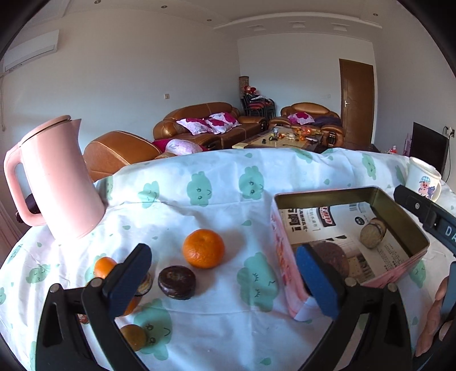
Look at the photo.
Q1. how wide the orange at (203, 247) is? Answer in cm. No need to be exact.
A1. That'd be about 5 centimeters.

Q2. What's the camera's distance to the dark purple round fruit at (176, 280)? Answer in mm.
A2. Estimated at 152 millimeters.

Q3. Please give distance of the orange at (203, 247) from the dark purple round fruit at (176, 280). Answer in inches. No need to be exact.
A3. I get 2 inches.

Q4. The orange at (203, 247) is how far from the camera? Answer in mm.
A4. Looks like 175 millimeters.

